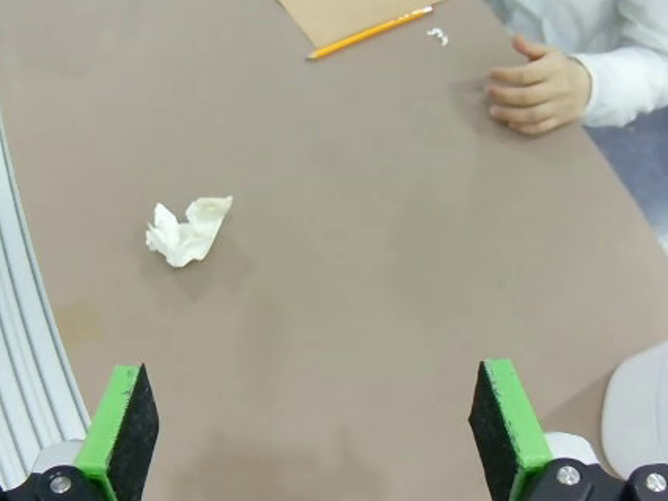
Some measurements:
[INFO] greater camera distance (point (250, 49), point (326, 478)): point (250, 49)
[INFO] farther from camera (point (129, 84) vs point (384, 396)): point (129, 84)
[INFO] lens-to-point (393, 256) distance: 529 mm
